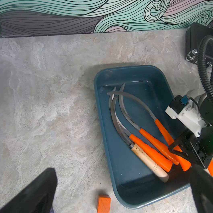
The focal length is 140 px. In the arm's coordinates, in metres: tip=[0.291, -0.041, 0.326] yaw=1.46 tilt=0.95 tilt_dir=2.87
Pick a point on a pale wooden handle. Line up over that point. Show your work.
Pale wooden handle: at (147, 159)
Where the gripper would land: (99, 168)
Error right in the image ~ 0.135 m
Error up in the image ~ 0.021 m
Image right, in the arm's axes = (cos(yaw), sin(yaw)) = (cos(1.46), sin(1.46)) = (0.111, 0.994)
Image up, in the arm's axes = (-sin(yaw), cos(yaw)) = (-0.994, 0.111)
Move = error right * image right + error up * image up = 0.135 * (0.111, 0.994) + 0.021 * (-0.994, 0.111) = (-0.006, 0.137) m
Target = tip + move = (0.291, -0.041) + (-0.006, 0.137) = (0.285, 0.096) m
Distance to move = sqrt((-0.006)**2 + 0.137**2) = 0.137 m
Lined up to begin with (within 0.02 m)? 0.137 >= 0.02, so no
